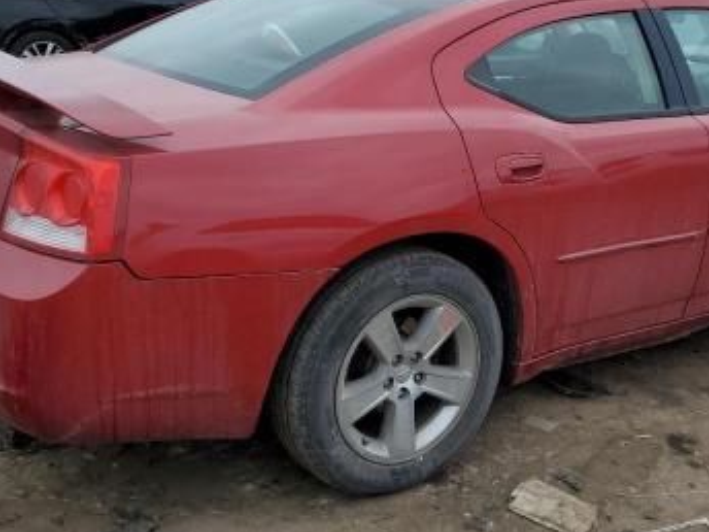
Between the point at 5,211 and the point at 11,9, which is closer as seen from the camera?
the point at 5,211

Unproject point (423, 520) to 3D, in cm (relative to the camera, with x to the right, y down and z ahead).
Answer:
(20, 73, 312)

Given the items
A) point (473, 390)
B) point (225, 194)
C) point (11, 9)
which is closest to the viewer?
point (225, 194)

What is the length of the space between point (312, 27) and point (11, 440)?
5.23ft

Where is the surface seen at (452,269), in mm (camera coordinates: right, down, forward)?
(283, 9, 3099)

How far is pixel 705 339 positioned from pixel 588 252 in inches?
52.9

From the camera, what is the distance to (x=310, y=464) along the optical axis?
3070 mm

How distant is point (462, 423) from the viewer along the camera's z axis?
3311mm

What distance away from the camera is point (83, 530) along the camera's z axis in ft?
10.0

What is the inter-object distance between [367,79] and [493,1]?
0.59m

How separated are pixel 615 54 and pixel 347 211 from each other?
1.30 m

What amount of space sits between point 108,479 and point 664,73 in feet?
7.35

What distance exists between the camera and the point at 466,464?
343cm

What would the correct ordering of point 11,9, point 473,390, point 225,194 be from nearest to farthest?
1. point 225,194
2. point 473,390
3. point 11,9

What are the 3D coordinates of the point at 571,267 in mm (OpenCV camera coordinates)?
(686, 4, 3360)

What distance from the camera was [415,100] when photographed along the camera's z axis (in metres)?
3.07

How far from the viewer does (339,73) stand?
3.04 metres

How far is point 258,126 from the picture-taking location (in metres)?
2.83

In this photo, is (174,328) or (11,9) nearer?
(174,328)

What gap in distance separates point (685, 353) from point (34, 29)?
23.7 ft

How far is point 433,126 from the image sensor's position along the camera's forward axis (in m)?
3.04

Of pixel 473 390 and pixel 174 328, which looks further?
pixel 473 390

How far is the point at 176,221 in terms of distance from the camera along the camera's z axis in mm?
2638
